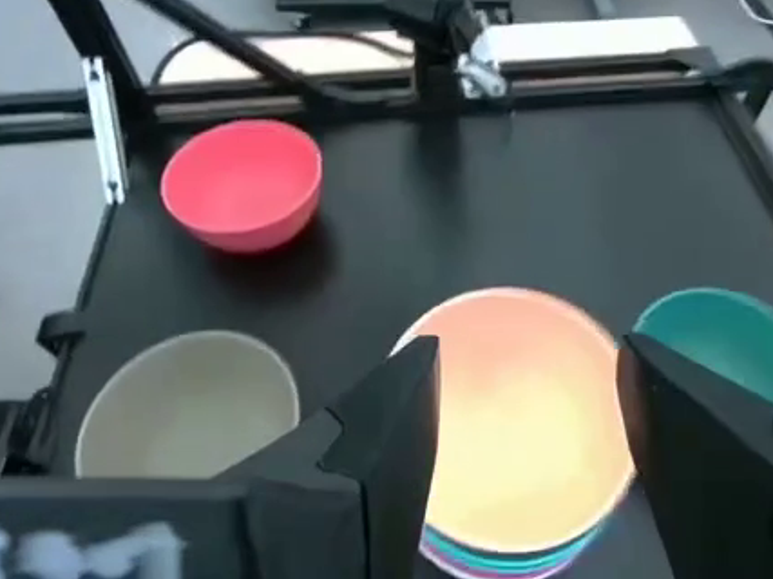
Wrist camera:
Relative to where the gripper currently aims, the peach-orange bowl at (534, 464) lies 0.023 m to the right and 0.161 m down.
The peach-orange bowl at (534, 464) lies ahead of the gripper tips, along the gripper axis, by 0.162 m.
